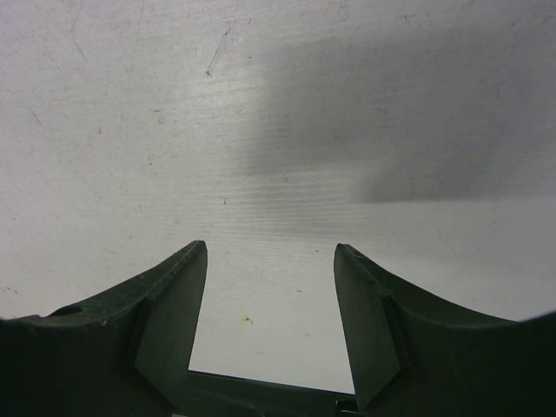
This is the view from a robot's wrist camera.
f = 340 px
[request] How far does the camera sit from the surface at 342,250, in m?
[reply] 0.133m from the camera.
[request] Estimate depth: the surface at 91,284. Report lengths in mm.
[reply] It's about 276mm away.
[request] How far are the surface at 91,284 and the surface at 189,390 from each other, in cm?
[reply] roughly 18.6cm
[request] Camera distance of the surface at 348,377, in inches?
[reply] The depth is 11.1in.
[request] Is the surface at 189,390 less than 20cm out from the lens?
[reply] No
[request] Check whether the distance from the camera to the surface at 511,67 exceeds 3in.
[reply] Yes
